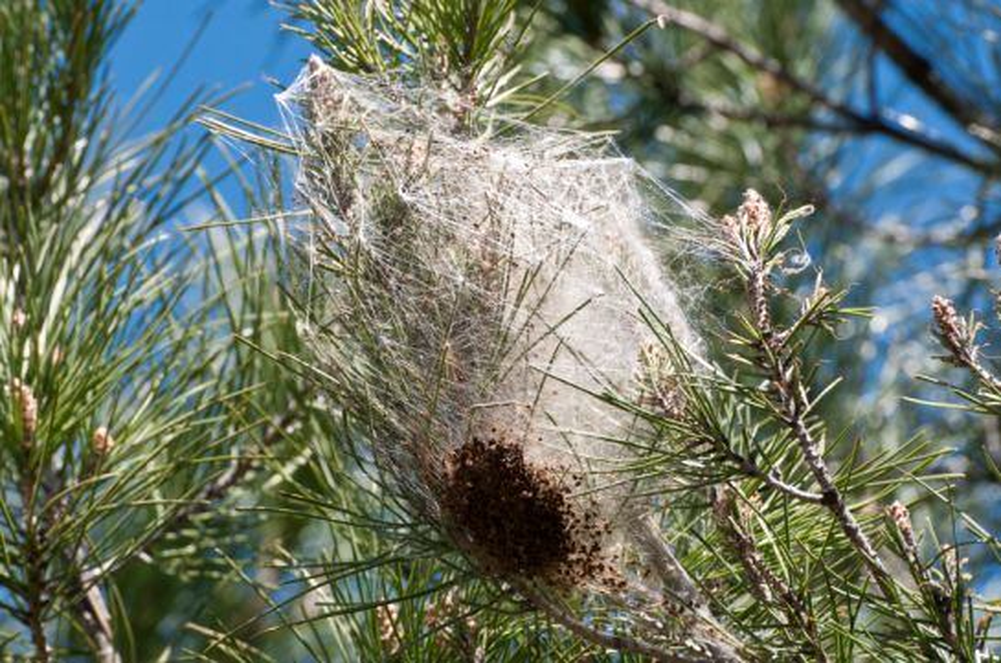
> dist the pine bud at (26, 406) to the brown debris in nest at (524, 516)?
23.9 centimetres
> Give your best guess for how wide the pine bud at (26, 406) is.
0.8 centimetres
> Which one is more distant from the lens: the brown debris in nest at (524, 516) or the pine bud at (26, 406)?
The pine bud
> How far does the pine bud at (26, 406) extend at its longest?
2.4 centimetres
